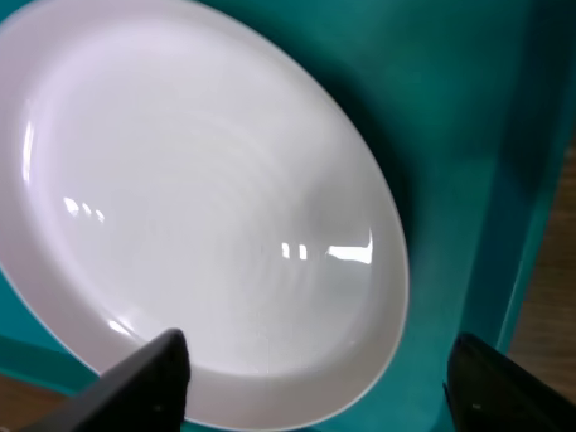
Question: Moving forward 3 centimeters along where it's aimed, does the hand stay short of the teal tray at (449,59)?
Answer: Yes.

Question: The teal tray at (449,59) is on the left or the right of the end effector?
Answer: Right.

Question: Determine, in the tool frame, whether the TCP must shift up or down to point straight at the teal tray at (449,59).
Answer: Up.

